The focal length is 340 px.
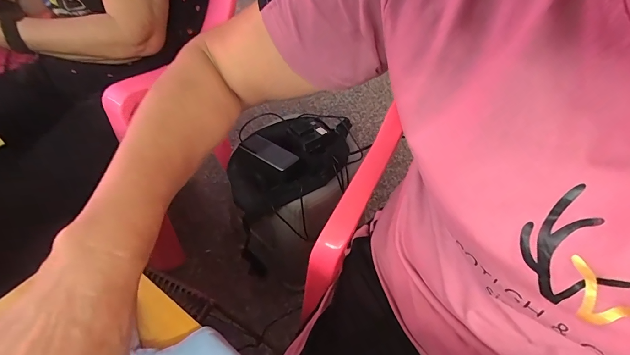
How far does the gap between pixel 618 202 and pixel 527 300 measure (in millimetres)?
86

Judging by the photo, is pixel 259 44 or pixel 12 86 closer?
pixel 259 44

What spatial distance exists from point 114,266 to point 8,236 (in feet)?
2.045

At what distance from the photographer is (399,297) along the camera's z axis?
0.370 m

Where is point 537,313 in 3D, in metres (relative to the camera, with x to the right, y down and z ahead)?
(0.148, 0.090, 0.223)

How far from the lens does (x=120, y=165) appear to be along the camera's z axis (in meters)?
0.243

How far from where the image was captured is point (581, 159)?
0.586 ft

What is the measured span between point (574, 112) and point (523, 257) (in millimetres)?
87

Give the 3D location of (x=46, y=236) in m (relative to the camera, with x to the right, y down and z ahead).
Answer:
(-0.536, 0.119, 0.671)

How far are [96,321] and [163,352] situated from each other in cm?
8.6

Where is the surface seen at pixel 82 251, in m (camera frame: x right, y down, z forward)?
(-0.142, 0.045, 0.204)

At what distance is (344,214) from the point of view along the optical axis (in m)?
0.411

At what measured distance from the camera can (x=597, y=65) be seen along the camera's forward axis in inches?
6.11

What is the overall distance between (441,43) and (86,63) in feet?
2.224

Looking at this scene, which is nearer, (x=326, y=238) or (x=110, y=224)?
(x=110, y=224)

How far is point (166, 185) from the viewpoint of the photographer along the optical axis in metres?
0.256

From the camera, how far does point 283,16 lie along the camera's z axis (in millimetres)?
256

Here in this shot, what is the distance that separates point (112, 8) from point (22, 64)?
0.244 m

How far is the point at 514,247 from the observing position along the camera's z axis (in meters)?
0.205

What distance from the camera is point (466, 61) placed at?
18.9 centimetres

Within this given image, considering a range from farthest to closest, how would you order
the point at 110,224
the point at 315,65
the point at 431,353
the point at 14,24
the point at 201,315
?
the point at 14,24 → the point at 201,315 → the point at 431,353 → the point at 315,65 → the point at 110,224

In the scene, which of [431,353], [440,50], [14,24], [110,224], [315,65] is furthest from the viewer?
[14,24]
